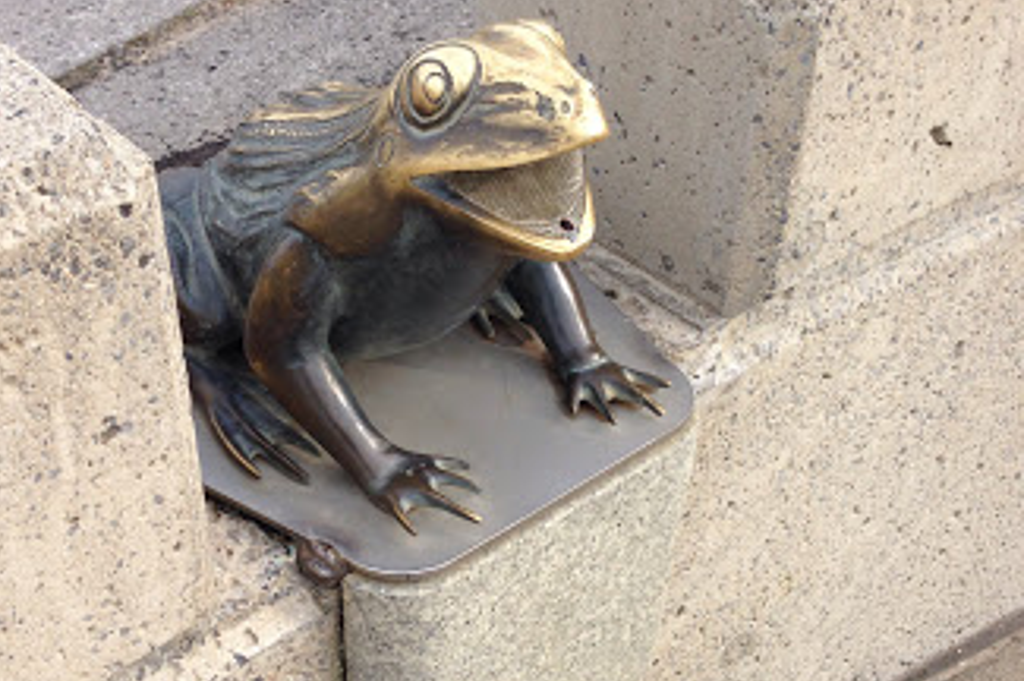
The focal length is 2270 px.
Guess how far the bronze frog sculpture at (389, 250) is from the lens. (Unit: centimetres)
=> about 137.1 centimetres
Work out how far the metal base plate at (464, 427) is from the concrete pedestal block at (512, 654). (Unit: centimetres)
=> about 15.2 centimetres
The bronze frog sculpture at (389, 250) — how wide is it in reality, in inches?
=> about 10.8 inches
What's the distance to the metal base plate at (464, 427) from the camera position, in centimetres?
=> about 147.1 centimetres
